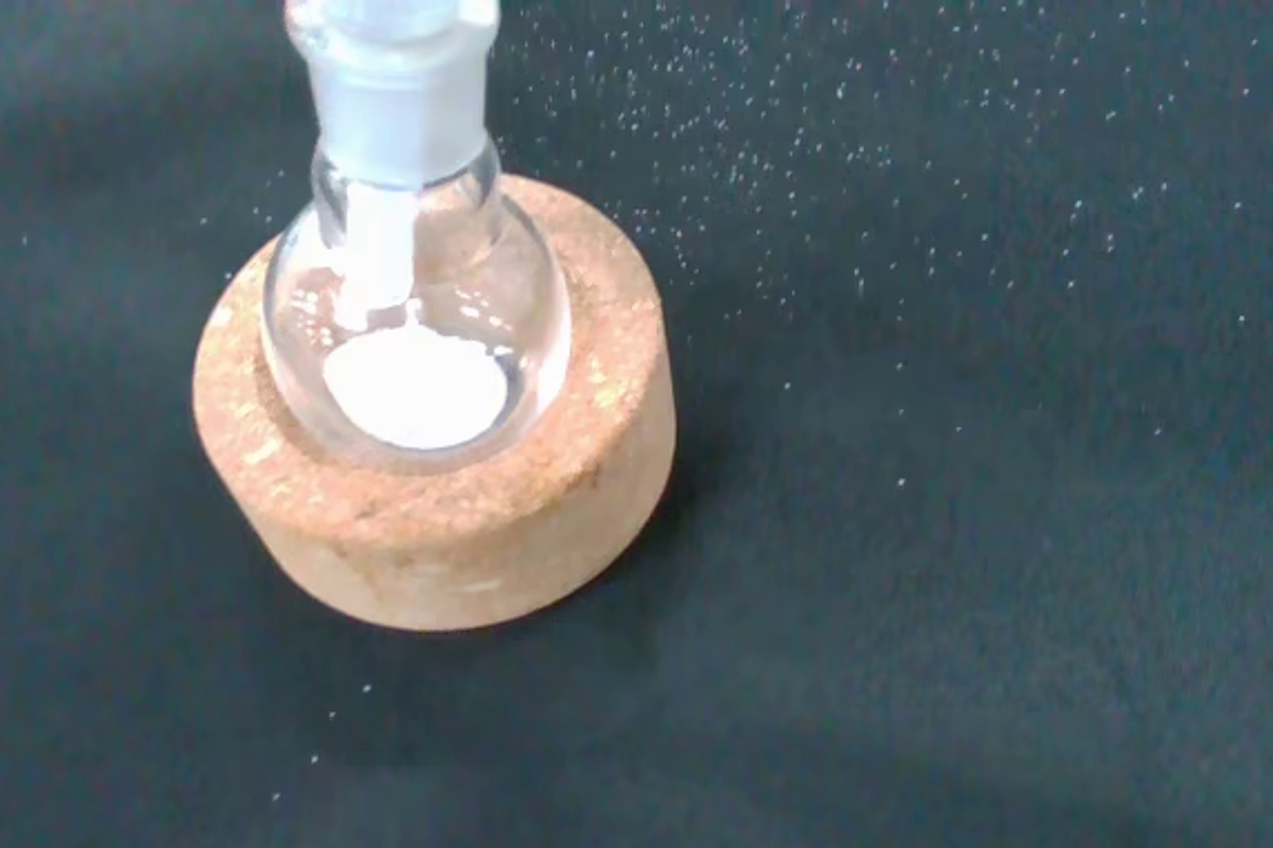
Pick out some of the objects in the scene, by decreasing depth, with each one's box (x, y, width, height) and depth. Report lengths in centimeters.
white powder: [323, 323, 184, 127], 20.7 cm
cork ring stand: [194, 176, 483, 456], 20.5 cm
clear glass flask: [263, 0, 307, 474], 20.2 cm

